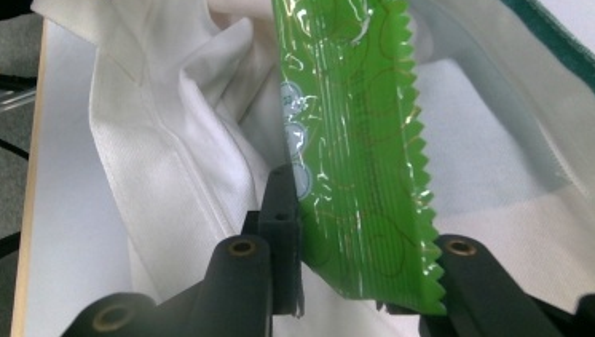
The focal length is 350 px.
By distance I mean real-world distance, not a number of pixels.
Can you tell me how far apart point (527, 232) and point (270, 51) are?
0.188m

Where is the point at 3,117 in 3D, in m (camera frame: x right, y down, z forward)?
(-0.963, -0.168, 1.134)

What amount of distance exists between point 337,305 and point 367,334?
17 mm

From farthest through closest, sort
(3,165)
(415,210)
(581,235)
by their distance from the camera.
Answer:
(3,165) > (581,235) > (415,210)

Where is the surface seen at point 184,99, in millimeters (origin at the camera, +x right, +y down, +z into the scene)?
(-55, -33, 168)

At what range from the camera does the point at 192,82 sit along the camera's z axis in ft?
0.560

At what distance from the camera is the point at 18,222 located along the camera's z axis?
0.965 meters

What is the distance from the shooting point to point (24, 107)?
1139 millimetres

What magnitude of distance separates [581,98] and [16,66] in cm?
159.5

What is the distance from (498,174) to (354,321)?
0.089m

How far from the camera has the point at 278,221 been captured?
7.6 centimetres

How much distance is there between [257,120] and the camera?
0.237 m

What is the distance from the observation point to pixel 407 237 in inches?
2.56

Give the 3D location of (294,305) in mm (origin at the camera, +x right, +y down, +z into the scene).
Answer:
(-1, 30, 75)

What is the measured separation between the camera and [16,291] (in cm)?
21.6

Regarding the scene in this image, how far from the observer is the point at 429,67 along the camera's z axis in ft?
0.588

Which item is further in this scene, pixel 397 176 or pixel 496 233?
pixel 496 233

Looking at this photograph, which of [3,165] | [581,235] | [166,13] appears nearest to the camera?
[581,235]

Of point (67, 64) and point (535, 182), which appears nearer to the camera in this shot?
point (535, 182)

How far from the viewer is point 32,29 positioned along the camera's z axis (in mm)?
1301

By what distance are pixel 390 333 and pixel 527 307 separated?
0.338 feet

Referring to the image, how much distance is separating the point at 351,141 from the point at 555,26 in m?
0.111

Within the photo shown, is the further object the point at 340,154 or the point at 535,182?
the point at 535,182
